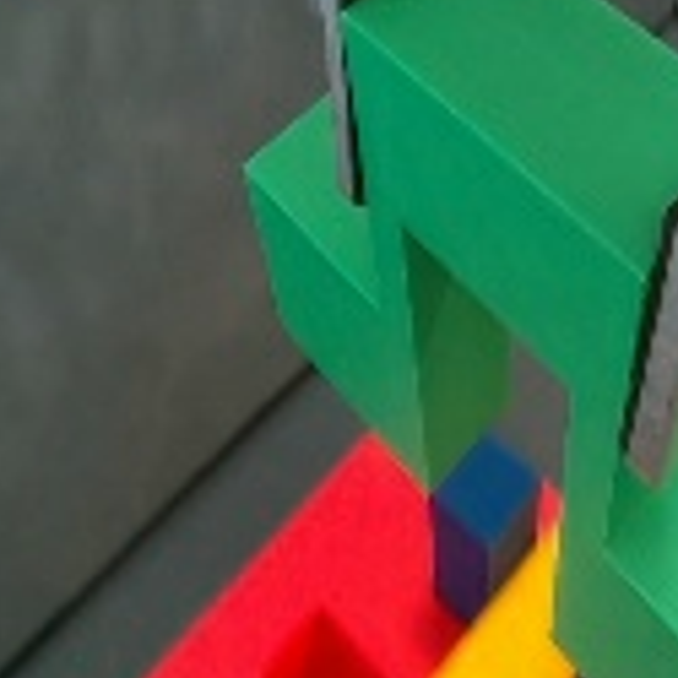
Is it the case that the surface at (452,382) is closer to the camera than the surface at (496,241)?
no
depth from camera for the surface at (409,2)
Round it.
about 6 inches
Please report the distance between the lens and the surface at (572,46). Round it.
about 5 inches
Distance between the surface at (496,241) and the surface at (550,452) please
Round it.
about 13 inches
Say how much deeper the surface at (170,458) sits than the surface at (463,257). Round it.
about 12 inches
